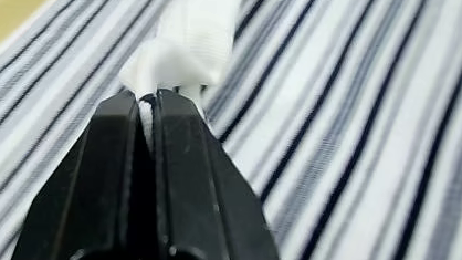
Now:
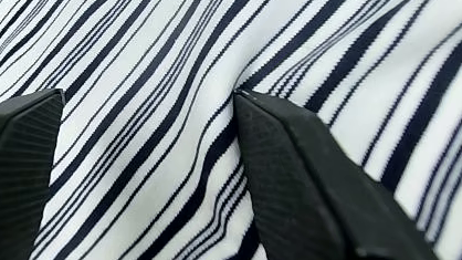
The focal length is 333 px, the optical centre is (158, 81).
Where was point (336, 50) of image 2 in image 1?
moved
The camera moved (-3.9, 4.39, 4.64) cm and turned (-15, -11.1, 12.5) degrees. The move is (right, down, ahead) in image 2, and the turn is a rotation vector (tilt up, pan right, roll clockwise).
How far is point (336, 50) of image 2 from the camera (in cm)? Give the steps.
In image 1: it moved, so can't triangulate
Depth by eye ≈ 9.3 cm
